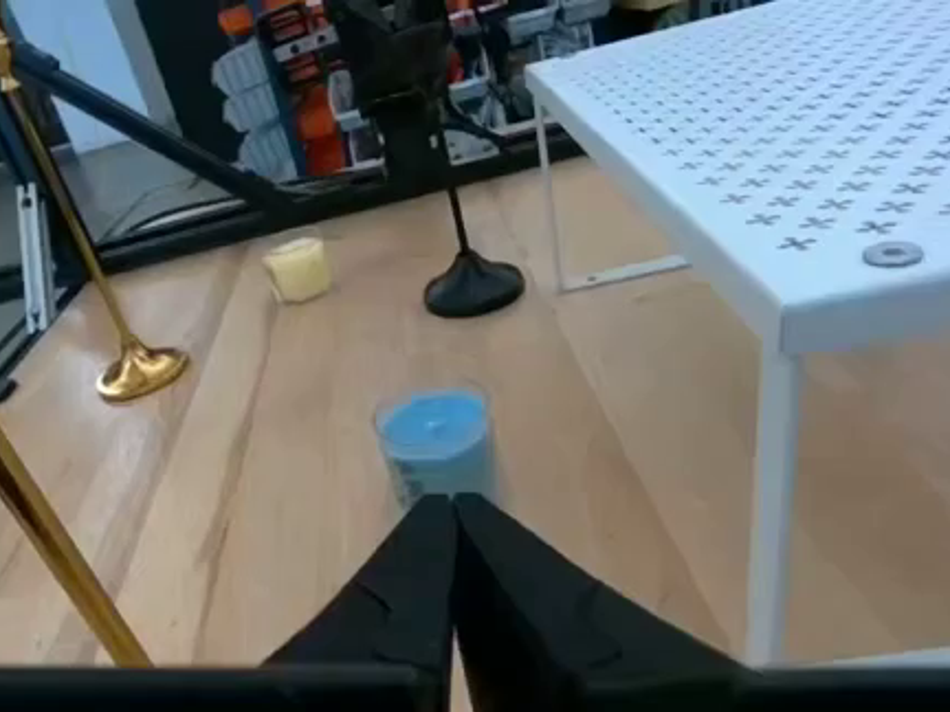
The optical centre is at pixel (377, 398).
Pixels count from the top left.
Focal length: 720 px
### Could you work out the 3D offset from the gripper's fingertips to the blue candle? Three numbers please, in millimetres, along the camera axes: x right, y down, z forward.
(14, -3, 191)

